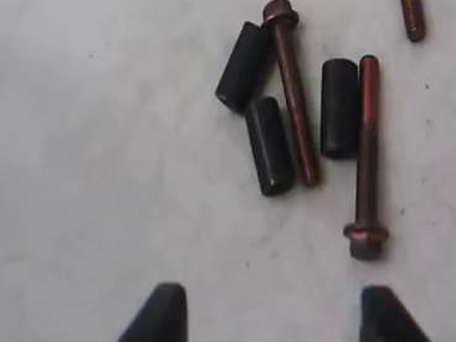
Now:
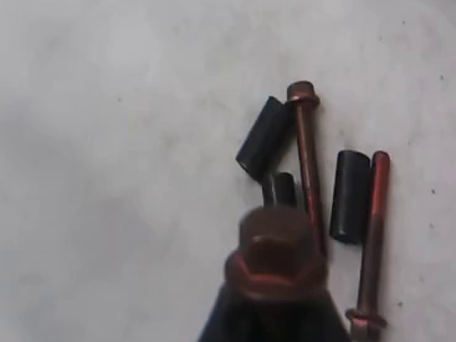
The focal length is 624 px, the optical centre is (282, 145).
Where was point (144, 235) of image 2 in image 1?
[135, 201]
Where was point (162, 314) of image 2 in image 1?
[162, 278]
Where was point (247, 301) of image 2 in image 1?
on the gripper
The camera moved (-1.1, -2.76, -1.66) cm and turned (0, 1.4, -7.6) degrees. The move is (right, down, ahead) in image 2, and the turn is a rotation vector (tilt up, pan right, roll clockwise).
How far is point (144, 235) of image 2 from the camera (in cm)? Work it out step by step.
Same point in image 1: (135, 201)
Lens distortion: small
Without the rotation = (135, 201) rotated by (0, -1.4, 7.6) degrees = (113, 180)
Shift in y = 180 - 235 = -55 px
Pixels from centre = 180 - 145 = 35 px
Depth = (focal length * move down - pixels from centre * move ahead) / shift = (624 * (-2.76) - 35 * (-1.66)) / (-55) = (-1722.24 - (-58.1)) / (-55) = -1664.14 / (-55) = 30.3 cm
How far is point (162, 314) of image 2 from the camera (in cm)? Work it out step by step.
Same point in image 1: (162, 278)
Lens distortion: small
Without the rotation = (162, 278) rotated by (0, -1.4, 7.6) degrees = (129, 261)
Shift in y = 261 - 314 = -53 px
Pixels from centre = 261 - 145 = 116 px
Depth = (focal length * move down - pixels from centre * move ahead) / shift = (624 * (-2.76) - 116 * (-1.66)) / (-53) = (-1722.24 - (-192.56)) / (-53) = -1529.68 / (-53) = 28.9 cm
